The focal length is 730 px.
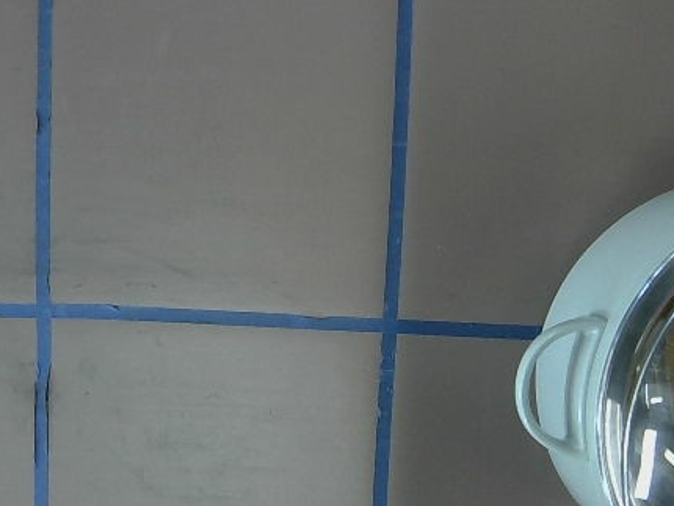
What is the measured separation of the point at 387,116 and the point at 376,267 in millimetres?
100

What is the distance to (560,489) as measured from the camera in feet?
1.612

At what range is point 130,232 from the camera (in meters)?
0.495

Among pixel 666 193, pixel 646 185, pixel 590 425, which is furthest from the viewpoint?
pixel 646 185

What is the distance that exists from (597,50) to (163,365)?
0.356 m

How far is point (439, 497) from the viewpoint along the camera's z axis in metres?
0.494

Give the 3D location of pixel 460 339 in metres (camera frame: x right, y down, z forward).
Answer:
(0.083, 0.058, 0.490)

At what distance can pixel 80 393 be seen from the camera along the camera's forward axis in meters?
0.501

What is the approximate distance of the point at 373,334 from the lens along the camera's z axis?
49.2 centimetres

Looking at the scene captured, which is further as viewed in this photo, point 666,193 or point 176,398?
point 176,398

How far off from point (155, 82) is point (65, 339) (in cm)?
18.8

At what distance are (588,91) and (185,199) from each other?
10.80 inches

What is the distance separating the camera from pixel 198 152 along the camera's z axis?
0.492m

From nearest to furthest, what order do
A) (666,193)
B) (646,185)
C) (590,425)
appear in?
(590,425), (666,193), (646,185)

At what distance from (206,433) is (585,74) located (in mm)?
349

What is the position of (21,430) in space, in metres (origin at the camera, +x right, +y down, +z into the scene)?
(-0.225, 0.126, 0.503)

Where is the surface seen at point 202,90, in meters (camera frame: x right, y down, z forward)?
(-0.090, -0.109, 0.490)

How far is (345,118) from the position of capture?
48.7 centimetres

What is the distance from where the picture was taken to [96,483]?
0.503m

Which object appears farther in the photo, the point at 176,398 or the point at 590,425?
the point at 176,398

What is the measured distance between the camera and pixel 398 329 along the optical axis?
49.1 cm

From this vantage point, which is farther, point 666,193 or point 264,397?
point 264,397

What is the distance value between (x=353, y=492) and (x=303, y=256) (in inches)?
6.63
